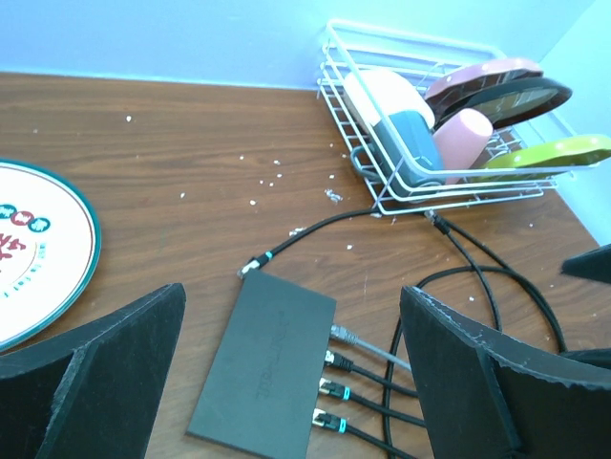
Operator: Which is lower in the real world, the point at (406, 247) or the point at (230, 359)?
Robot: point at (406, 247)
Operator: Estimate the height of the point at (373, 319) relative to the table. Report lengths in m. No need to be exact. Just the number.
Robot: 0.00
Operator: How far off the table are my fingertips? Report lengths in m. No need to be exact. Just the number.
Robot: 0.23
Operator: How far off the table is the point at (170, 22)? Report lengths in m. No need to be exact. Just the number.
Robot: 0.09
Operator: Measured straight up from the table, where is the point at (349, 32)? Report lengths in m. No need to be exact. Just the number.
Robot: 0.10
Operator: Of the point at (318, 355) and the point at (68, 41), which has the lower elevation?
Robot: point at (318, 355)
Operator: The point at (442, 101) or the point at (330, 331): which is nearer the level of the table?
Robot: point at (330, 331)
